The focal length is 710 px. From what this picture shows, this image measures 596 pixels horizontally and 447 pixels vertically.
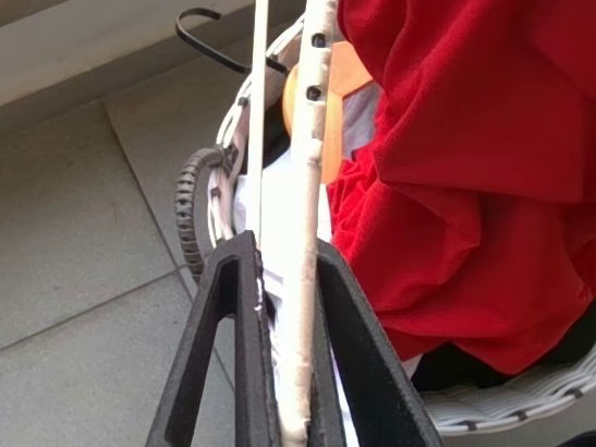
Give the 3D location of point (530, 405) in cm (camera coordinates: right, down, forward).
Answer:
(17.0, 13.5, 54.1)

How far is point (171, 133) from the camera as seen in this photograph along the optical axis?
36.02 inches

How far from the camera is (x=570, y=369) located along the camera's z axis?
1.871ft

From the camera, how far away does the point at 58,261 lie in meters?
0.854

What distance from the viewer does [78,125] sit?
2.938 ft

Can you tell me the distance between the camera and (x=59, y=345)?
830 millimetres

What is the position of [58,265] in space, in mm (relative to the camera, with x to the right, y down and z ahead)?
(-295, 51, 852)

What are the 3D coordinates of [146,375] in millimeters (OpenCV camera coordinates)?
(-183, 183, 837)

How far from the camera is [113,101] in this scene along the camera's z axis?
2.987 feet

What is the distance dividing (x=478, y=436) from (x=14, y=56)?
0.680 meters

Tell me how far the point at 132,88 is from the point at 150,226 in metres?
0.182

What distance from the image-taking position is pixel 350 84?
0.564m

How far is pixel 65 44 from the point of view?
2.543 ft

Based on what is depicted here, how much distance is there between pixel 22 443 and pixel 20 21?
1.549 ft

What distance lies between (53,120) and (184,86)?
17.3 cm

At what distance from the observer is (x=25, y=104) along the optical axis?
2.742 feet

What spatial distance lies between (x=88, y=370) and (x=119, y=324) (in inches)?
2.61
